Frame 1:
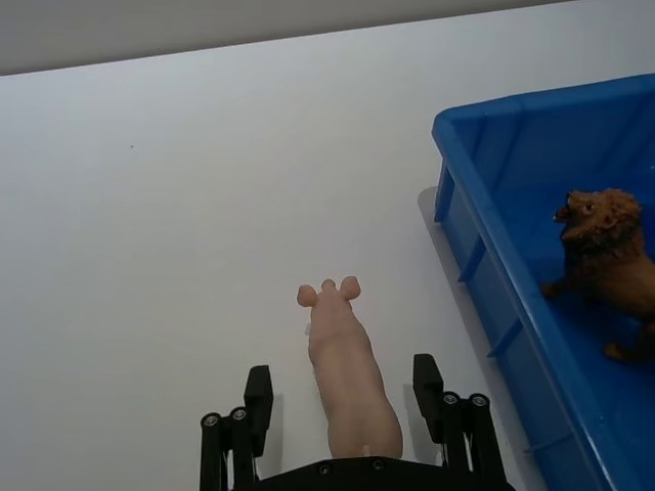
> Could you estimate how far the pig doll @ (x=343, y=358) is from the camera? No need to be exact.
17 centimeters
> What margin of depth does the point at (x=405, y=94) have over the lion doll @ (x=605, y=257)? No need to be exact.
17 centimeters
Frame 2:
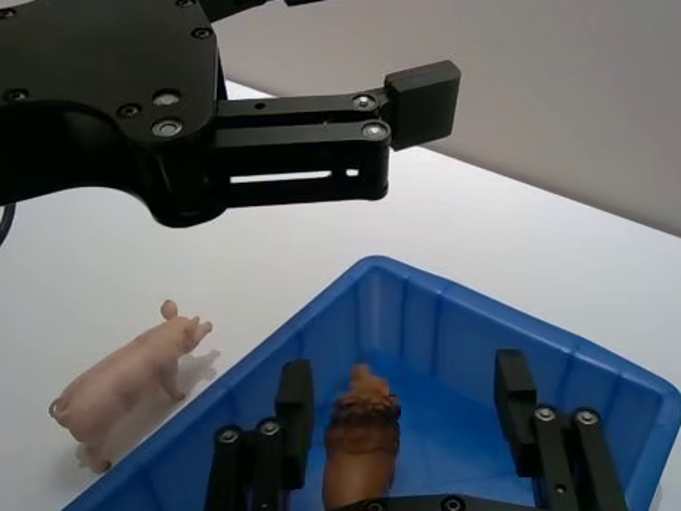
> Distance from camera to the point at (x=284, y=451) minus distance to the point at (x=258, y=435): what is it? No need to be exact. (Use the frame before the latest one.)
4 centimeters
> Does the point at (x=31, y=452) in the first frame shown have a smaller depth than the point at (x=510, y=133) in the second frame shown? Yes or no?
yes
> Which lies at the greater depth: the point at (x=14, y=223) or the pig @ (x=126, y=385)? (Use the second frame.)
the point at (x=14, y=223)
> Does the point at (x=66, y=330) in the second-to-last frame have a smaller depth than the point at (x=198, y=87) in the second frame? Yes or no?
no
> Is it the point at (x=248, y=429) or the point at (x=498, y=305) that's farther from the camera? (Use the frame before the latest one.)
the point at (x=498, y=305)
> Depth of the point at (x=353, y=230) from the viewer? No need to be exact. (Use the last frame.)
48 centimeters
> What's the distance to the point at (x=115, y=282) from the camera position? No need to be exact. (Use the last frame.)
44 centimeters
